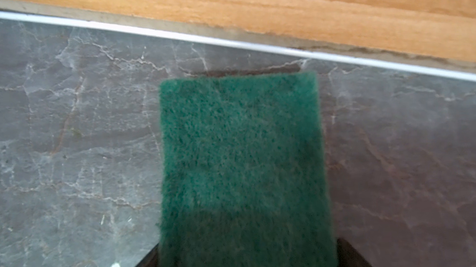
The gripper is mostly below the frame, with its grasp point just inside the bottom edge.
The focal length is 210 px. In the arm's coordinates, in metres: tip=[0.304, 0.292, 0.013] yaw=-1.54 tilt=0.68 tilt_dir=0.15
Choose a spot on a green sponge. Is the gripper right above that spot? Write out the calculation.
Green sponge: at (226, 204)
Spot straight below the gripper: (246, 251)
Gap right in the image ≈ -0.006 m
Gap up in the image ≈ 0.021 m
Image right, in the arm's axes = (cos(yaw), sin(yaw)) = (cos(-1.54), sin(-1.54)) = (0.031, -1.000)
Image up, in the arm's axes = (-sin(yaw), cos(yaw)) = (1.000, 0.031)
Move = gap right * image right + gap up * image up = -0.006 * (0.031, -1.000) + 0.021 * (1.000, 0.031) = (0.021, 0.007) m
Target = tip + move = (0.304, 0.292) + (0.021, 0.007) = (0.325, 0.299) m
Length of the move = sqrt(0.021^2 + 0.007^2) = 0.022 m
Lined up (within 0.02 m)? 0.022 >= 0.02, so no
